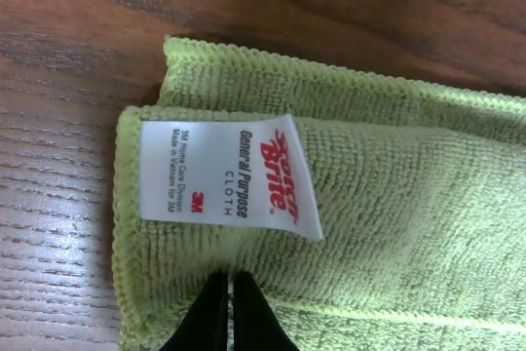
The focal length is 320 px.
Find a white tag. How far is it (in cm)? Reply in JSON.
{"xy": [224, 175], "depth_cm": 8.0}
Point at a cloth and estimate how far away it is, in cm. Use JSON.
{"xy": [415, 281], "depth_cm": 9.8}
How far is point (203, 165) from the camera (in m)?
0.080
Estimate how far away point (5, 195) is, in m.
0.081
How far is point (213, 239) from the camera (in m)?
0.082
